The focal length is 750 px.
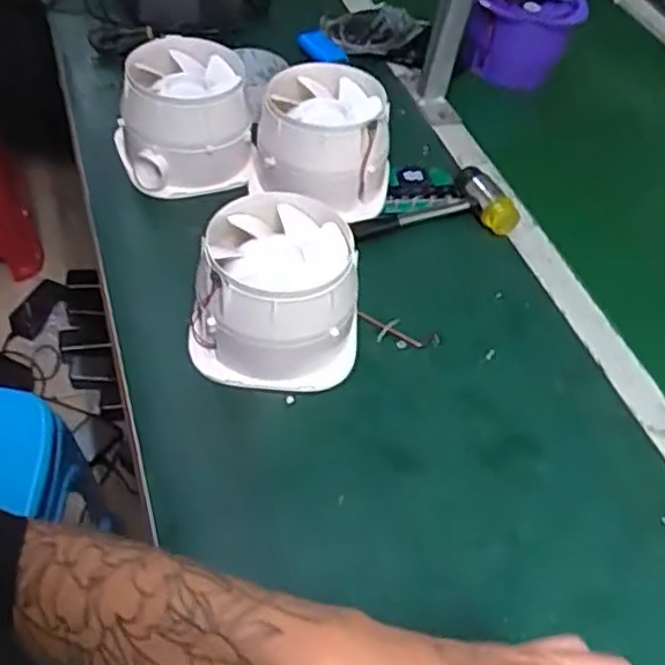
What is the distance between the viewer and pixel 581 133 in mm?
1075

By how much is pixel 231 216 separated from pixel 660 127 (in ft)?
2.398

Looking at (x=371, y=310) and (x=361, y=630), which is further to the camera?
(x=371, y=310)

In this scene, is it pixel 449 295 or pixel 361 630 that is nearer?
pixel 361 630

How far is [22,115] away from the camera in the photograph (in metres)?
1.213

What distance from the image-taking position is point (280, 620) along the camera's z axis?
33.3 centimetres

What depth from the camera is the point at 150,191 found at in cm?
71.7

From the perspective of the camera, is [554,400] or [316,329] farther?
[554,400]

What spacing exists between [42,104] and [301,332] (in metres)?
0.811

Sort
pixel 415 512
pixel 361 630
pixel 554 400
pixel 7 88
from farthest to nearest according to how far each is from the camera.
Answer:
pixel 7 88 > pixel 554 400 > pixel 415 512 > pixel 361 630

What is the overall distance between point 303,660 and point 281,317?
27.3 centimetres

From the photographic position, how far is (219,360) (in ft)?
1.980

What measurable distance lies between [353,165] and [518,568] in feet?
1.193

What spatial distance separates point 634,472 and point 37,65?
0.950 m

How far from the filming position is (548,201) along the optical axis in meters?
1.172

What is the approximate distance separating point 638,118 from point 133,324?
0.754m

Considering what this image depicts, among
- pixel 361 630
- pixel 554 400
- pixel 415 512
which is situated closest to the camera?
pixel 361 630

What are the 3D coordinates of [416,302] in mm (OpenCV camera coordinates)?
(74, -26, 657)

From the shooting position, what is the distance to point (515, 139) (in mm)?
1088

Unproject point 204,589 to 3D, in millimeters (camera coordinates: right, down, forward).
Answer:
(-59, 119, 348)

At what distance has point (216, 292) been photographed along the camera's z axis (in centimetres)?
54.4

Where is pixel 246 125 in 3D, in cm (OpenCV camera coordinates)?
(-8.3, -20.0, 72.0)

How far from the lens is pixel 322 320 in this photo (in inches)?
21.81
